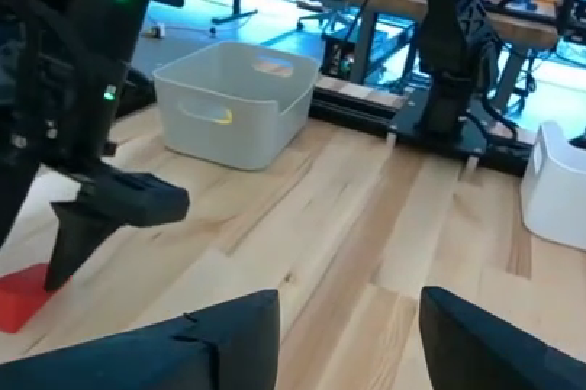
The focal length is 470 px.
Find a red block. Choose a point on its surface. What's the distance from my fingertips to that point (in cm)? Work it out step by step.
Where the fingertips would meet: at (350, 309), depth: about 11.0 cm
Red block: at (10, 300), depth: about 29.9 cm
Ahead = object depth - fingertip depth = 29.9 - 11.0 = 18.9 cm
Right of the fingertips: about -20.0 cm
Down from the fingertips: about 2.8 cm
Straight-line distance = sqrt(ahead^2 + right^2 + down^2) = sqrt(18.9^2 + (-20.0)^2 + 2.8^2) = 27.7 cm
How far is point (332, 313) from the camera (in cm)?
35.1
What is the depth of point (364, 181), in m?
0.525
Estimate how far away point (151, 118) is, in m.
0.584
